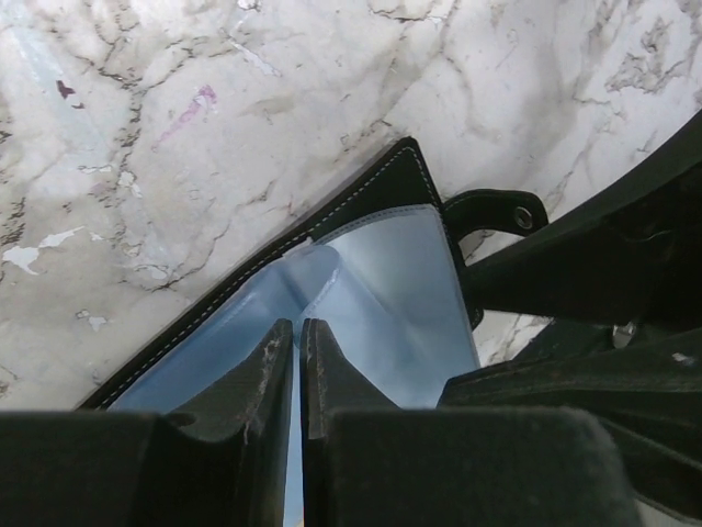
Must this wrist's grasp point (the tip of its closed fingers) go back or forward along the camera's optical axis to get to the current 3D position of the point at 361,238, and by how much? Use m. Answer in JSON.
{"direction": "forward", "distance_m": 0.030}

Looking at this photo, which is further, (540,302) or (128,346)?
(540,302)

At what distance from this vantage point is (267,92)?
0.155 metres

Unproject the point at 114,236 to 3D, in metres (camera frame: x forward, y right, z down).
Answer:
(0.137, -0.070, -0.008)

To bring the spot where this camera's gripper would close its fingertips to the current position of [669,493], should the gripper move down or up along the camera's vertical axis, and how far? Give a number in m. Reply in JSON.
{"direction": "down", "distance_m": 0.044}

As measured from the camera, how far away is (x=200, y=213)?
5.93 inches

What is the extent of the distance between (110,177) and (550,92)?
0.211 meters

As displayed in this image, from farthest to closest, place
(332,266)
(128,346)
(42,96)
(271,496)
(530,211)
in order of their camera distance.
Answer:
(530,211) → (332,266) → (128,346) → (42,96) → (271,496)

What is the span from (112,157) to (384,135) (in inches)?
3.96

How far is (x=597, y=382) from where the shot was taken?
12.6 cm

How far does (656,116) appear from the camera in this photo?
31.4cm

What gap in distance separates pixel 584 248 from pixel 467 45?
3.93 inches

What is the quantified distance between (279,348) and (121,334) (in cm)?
6.2

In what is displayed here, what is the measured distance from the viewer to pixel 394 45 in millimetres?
181

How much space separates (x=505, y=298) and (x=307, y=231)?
0.079 metres

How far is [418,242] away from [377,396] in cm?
11.0

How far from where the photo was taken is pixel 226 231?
15.8 centimetres

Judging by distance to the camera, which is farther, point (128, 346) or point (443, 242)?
point (443, 242)

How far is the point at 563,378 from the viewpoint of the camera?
0.131m

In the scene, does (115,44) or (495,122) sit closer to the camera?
(115,44)

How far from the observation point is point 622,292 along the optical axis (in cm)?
17.5

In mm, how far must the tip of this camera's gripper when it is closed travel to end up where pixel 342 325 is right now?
30

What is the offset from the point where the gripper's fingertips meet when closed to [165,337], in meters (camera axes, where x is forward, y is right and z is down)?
(0.003, -0.045, 0.003)

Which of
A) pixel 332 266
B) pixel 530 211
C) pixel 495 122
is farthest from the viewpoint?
pixel 495 122

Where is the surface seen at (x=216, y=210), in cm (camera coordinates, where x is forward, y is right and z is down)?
(15.4, -4.4, -1.7)

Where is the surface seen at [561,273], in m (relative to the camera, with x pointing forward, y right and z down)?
(0.172, 0.074, 0.004)

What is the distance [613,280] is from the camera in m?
0.172
